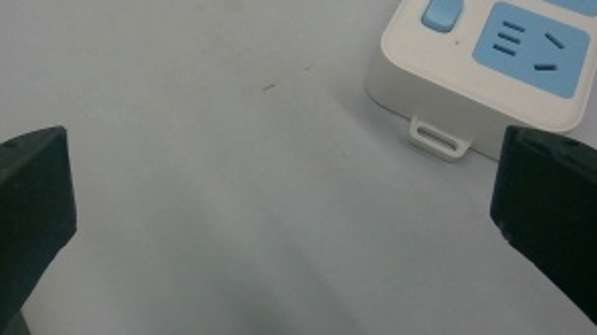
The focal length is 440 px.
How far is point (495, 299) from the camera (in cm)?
14.0
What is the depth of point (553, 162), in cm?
7.6
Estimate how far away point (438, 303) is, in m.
0.140
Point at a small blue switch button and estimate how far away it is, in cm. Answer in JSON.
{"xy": [444, 9], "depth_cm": 16.4}
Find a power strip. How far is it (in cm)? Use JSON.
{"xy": [483, 67], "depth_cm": 15.2}
